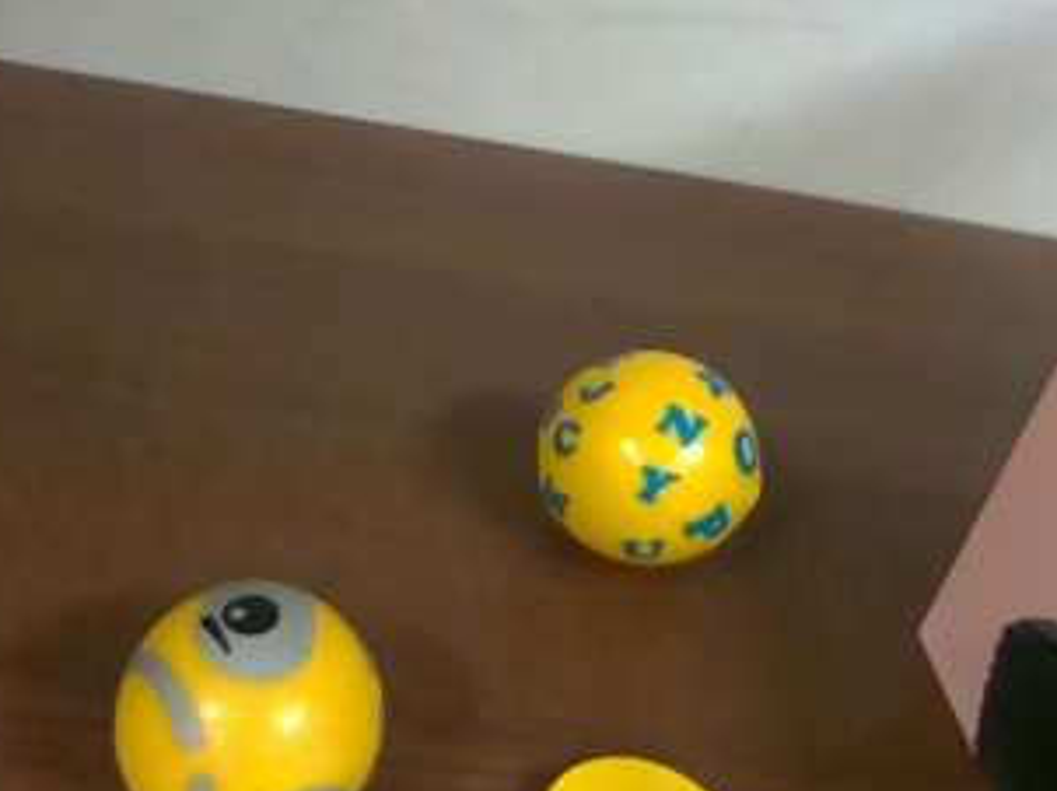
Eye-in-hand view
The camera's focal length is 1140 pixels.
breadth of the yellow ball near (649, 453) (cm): 6.3
